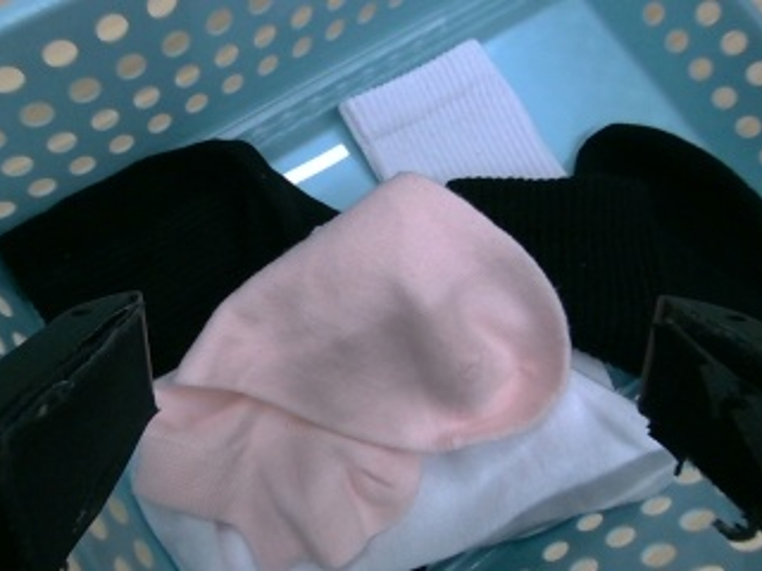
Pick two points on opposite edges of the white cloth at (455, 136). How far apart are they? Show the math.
Physical size ~ 6.7 cm
Endpoints: (378, 175), (522, 104)
Size in pixels = sqrt((522 - 378)**2 + (175 - 104)**2) = 161 px
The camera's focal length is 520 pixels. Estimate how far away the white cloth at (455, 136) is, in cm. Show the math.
Distance = focal length * physical size / size in pixels = 520 * 6.7 / 161 = 21.6 cm
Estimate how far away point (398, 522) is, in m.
0.160
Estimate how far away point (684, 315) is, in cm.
8.1
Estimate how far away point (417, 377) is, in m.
0.148
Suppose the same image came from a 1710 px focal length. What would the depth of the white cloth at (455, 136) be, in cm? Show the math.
Distance = focal length * physical size / size in pixels = 1710 * 6.7 / 161 = 71.2 cm
